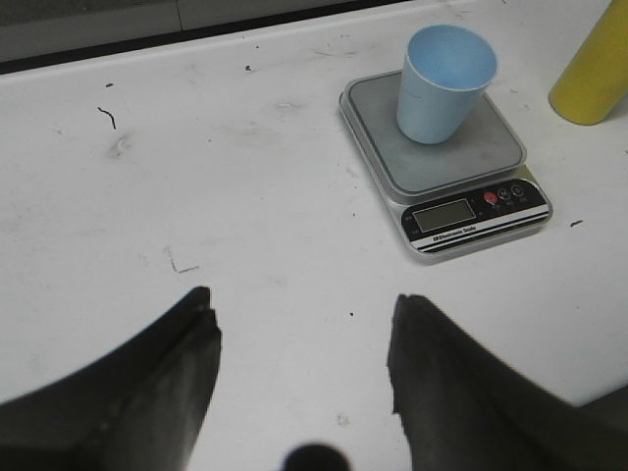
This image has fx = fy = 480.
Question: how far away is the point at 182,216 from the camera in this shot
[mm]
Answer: 436 mm

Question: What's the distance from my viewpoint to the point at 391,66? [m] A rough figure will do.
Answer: 0.56 m

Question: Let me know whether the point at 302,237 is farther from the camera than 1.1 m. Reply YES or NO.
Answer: NO

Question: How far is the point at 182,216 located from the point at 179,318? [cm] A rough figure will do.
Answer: 35 cm

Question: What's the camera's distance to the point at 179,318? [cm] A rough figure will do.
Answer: 10 cm

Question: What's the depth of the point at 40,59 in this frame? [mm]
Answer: 521 mm

